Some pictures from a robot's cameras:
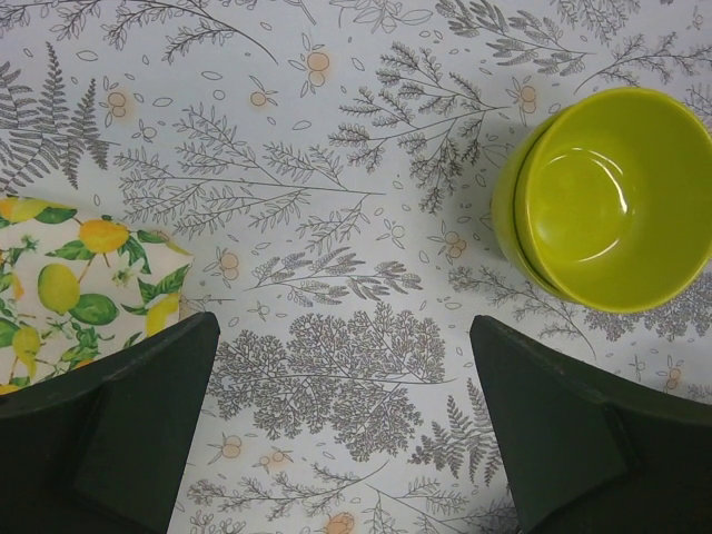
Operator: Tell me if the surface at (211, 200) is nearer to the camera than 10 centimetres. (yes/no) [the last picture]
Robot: no
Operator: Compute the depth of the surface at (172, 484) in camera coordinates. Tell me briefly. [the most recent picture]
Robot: Its depth is about 11.5 centimetres.
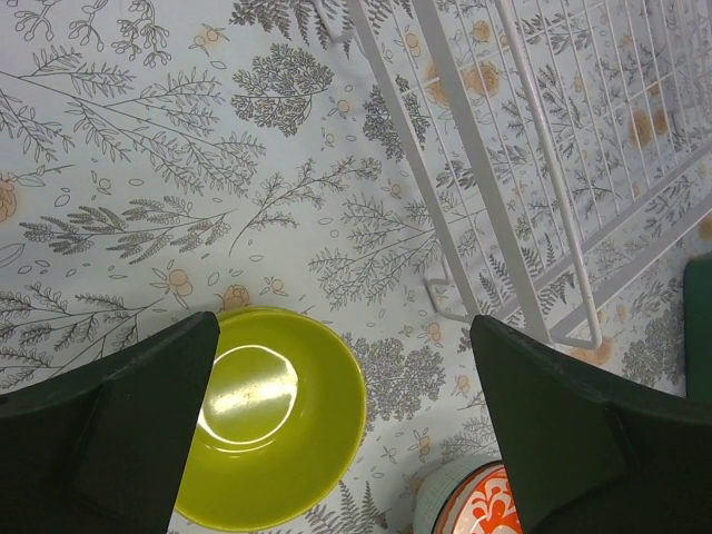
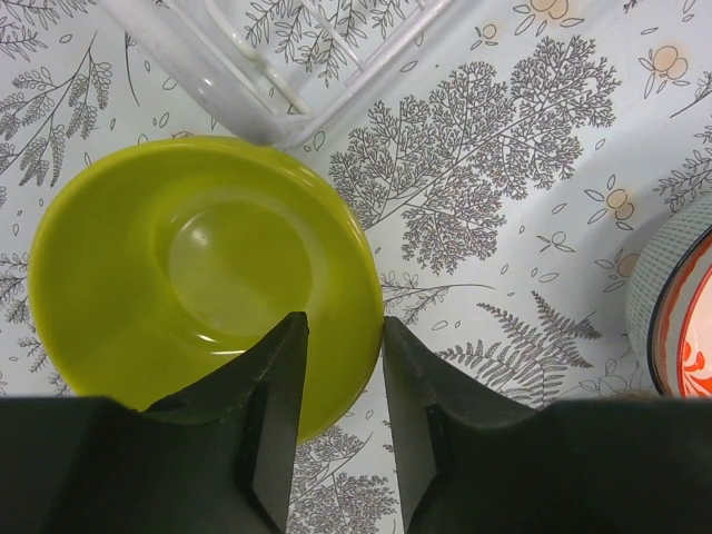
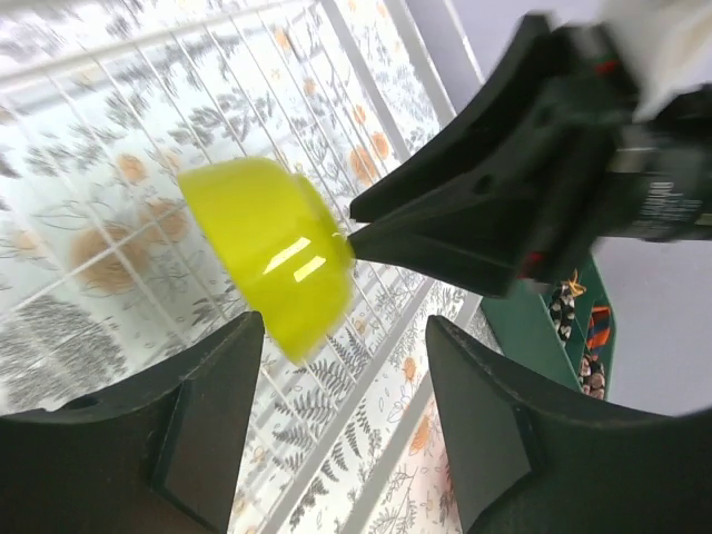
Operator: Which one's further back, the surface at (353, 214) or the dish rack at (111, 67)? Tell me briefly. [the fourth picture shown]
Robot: I think the dish rack at (111, 67).
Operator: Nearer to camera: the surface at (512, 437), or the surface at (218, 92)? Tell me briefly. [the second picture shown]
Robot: The surface at (512, 437) is closer to the camera.
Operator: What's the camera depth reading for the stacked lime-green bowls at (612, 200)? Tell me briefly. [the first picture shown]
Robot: About 26.3 centimetres from the camera.
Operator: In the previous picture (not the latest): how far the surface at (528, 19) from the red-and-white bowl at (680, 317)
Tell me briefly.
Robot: 13.0 centimetres
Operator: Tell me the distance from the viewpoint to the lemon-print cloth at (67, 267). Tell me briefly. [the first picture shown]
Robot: 21.6 centimetres or so.
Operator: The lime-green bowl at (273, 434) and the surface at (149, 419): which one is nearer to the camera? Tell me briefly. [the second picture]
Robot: Pretty sure it's the surface at (149, 419).
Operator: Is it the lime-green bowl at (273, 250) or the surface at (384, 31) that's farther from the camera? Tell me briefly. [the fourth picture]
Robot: The more distant is the surface at (384, 31).
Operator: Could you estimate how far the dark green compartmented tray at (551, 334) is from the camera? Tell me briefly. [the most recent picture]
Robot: The camera is 51.7 centimetres from the dark green compartmented tray at (551, 334).
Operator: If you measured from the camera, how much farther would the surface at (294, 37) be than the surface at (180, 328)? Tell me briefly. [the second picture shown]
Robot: 16.6 centimetres more distance.
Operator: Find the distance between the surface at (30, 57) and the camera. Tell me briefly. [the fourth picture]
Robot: Somewhere near 24.2 centimetres.
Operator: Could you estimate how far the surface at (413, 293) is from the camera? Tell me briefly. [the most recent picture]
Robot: The depth is 46.4 centimetres.
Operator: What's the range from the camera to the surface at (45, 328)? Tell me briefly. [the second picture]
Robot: It's 24.0 centimetres away.
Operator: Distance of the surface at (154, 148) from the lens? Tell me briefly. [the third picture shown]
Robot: The depth is 12.0 centimetres.
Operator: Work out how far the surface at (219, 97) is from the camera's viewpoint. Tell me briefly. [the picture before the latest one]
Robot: Maybe 18.8 centimetres.
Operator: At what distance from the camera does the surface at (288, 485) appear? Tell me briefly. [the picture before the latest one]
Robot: The surface at (288, 485) sits about 12.7 centimetres away.
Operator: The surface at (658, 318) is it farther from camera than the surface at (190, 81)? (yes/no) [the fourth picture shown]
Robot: yes
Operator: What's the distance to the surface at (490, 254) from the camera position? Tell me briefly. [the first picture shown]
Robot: Estimated at 29.3 centimetres.
